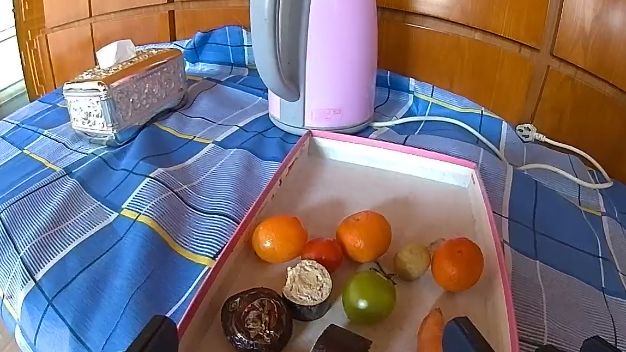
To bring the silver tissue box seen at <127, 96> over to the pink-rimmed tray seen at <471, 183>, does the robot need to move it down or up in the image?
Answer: down
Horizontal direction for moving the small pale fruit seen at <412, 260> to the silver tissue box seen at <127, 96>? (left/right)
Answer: left
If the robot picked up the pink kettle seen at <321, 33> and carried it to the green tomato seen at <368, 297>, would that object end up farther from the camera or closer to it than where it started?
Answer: closer
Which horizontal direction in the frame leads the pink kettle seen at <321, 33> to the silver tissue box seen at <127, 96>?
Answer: left
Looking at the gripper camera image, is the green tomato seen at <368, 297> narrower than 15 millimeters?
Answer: nope
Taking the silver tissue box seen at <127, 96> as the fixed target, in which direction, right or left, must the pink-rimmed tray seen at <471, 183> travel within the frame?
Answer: left
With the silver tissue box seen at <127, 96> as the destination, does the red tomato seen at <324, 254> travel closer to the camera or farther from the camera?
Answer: farther
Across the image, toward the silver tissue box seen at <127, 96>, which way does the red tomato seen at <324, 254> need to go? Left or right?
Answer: left
